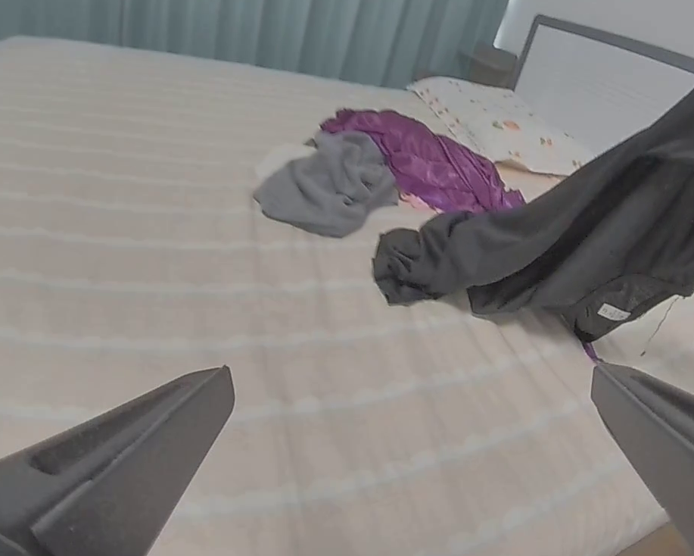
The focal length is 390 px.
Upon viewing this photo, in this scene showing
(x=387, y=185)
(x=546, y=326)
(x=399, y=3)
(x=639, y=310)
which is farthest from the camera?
(x=399, y=3)

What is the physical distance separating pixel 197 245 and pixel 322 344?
20.5cm

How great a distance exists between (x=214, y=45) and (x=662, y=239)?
173.2 centimetres

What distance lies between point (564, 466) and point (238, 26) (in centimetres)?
176.2

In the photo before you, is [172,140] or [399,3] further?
[399,3]

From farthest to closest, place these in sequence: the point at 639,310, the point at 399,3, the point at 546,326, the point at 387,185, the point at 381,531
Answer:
the point at 399,3 → the point at 387,185 → the point at 546,326 → the point at 639,310 → the point at 381,531

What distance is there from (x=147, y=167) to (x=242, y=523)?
53.6 cm

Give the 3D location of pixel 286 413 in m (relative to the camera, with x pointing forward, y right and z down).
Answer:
(0.353, -0.055, 0.120)

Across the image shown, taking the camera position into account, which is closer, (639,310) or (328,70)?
(639,310)

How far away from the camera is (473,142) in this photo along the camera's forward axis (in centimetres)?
96.6

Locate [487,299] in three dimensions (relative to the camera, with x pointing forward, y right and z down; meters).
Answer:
(0.488, 0.177, 0.032)

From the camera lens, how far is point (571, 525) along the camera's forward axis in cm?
29.9

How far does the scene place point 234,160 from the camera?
2.235ft

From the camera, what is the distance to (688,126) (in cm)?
21.9

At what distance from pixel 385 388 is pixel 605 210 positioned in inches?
10.84

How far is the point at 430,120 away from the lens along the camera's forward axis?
1.141 m

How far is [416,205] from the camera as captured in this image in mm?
686

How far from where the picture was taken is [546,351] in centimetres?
45.9

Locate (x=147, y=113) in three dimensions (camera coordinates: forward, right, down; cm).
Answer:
(75.8, -43.8, -32.8)

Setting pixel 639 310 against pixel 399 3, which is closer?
pixel 639 310

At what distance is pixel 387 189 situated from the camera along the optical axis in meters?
0.646

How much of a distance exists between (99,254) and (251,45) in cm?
141.4

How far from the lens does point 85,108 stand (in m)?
0.713
